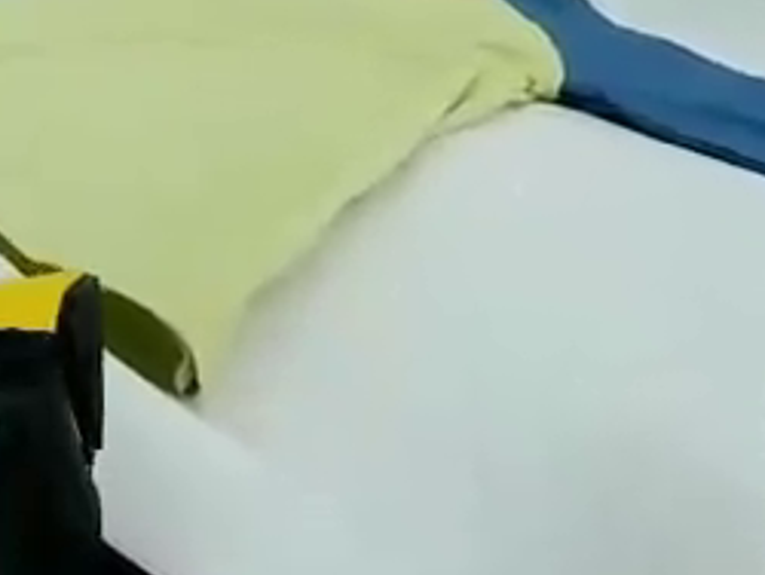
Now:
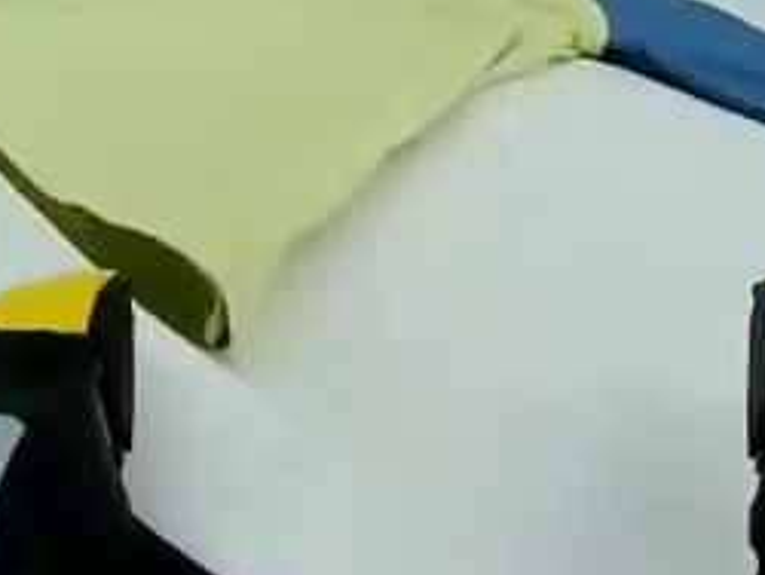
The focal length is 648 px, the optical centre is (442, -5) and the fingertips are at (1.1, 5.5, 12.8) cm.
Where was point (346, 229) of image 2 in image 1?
[310, 278]
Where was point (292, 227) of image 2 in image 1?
[256, 277]
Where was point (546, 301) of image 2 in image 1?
[502, 343]
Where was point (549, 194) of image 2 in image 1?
[503, 239]
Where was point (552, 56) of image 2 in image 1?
[507, 101]
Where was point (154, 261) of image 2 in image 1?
[122, 314]
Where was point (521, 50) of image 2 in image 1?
[478, 96]
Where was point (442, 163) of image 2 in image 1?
[397, 213]
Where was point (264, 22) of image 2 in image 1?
[226, 77]
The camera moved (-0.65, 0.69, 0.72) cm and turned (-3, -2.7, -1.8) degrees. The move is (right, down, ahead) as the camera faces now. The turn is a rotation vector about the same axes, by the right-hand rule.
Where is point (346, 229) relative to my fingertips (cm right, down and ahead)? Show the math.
Match in image 1: (310, 278)
Lens distortion: too large to triangulate
Estimated depth ≈ 16.9 cm
Right of the camera ≈ -2.6 cm
Down from the camera ≈ 6.5 cm
From the fingertips = (right, down, depth) − fingertips = (-2.6, 6.5, 16.9) − (1.1, 5.5, 12.8) = (-3.7, 1.0, 4.1) cm
Would closing now pinch that exact spot? no
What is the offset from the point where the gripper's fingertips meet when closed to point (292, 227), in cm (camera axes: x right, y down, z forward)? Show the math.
Match in image 1: (256, 277)
Lens distortion: too large to triangulate
Estimated depth ≈ 15.9 cm
Right of the camera ≈ -4.0 cm
Down from the camera ≈ 6.1 cm
From the fingertips = (right, down, depth) − fingertips = (-4.0, 6.1, 15.9) − (1.1, 5.5, 12.8) = (-5.1, 0.6, 3.1) cm
Would closing now pinch that exact spot? no
